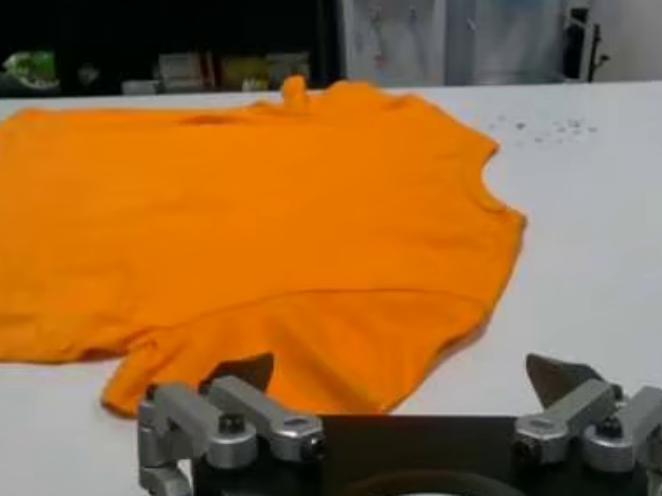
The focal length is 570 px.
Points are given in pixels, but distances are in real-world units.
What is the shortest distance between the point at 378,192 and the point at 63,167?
30.3 centimetres

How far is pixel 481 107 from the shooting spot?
627 mm

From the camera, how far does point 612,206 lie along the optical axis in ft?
1.354

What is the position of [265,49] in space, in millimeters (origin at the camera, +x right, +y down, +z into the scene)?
(-225, -693, 1984)

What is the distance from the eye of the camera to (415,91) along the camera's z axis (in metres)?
0.688

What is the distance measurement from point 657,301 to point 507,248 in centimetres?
9.4

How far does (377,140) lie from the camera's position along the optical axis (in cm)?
54.9

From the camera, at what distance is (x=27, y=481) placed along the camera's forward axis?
25.0 cm

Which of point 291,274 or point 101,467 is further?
point 291,274

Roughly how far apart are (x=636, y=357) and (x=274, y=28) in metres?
1.888

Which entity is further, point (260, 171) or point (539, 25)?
point (539, 25)

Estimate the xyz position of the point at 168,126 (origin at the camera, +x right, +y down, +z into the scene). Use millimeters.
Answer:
(-175, -132, 625)

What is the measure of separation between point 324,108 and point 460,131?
0.169m

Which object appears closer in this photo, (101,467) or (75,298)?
(101,467)

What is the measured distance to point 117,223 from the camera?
43.9 cm

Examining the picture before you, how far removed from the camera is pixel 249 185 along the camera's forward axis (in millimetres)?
484

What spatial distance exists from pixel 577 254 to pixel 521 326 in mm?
88

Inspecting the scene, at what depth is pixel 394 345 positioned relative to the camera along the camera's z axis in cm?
29.3

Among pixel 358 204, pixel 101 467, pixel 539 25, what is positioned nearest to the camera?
pixel 101 467

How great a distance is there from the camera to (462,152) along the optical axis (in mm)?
505

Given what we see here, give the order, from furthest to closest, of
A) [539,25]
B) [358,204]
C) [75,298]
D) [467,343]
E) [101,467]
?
[539,25], [358,204], [75,298], [467,343], [101,467]

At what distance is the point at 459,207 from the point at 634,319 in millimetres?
153

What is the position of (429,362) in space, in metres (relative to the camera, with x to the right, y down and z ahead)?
(0.049, 0.057, 0.283)
